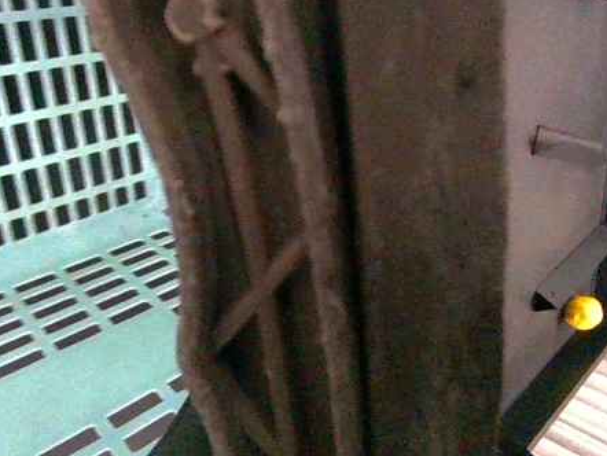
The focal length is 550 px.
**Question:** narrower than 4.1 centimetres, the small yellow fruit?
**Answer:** no

